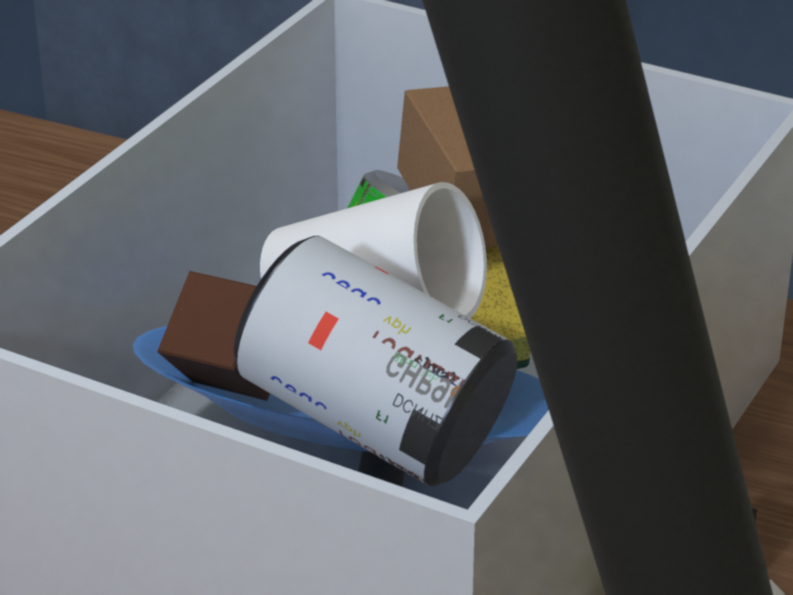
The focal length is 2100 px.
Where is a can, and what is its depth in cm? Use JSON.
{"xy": [374, 359], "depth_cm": 90.9}
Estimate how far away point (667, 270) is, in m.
0.614
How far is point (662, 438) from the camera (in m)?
0.639
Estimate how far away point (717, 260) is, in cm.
104.9
